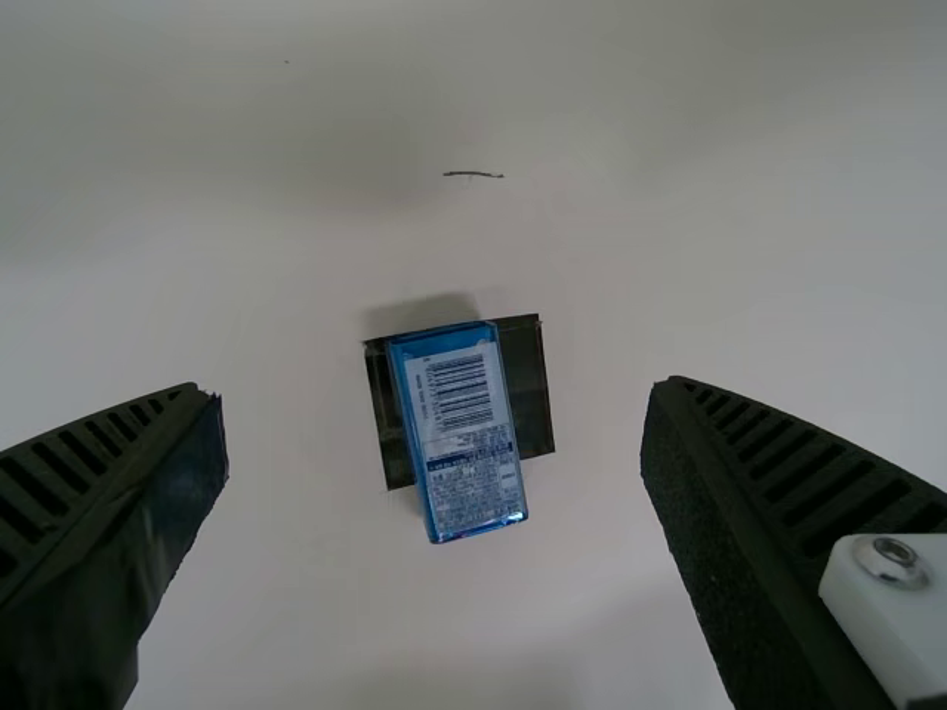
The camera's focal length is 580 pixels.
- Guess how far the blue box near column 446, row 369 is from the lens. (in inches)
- The blue box near column 446, row 369 sits about 8.0 in away.
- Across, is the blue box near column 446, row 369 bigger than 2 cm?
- yes
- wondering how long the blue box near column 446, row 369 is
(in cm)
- About 7.6 cm.
